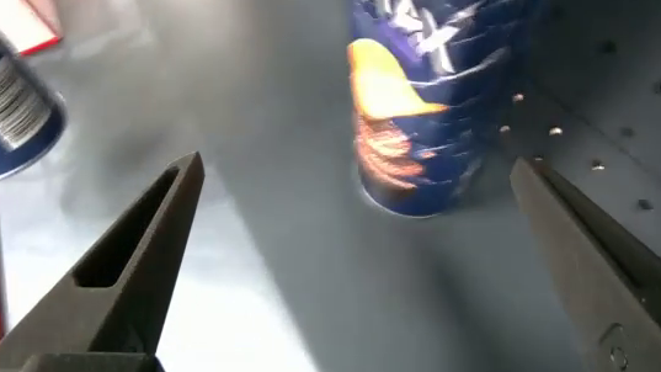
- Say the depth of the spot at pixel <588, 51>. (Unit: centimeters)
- 15.5 cm
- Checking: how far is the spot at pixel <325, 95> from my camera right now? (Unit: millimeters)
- 271 mm
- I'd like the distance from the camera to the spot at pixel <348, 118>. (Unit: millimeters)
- 259 mm
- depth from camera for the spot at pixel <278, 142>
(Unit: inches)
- 10.1 in
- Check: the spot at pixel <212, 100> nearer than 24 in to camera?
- Yep
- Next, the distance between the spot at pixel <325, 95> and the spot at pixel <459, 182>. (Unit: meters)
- 0.120 m
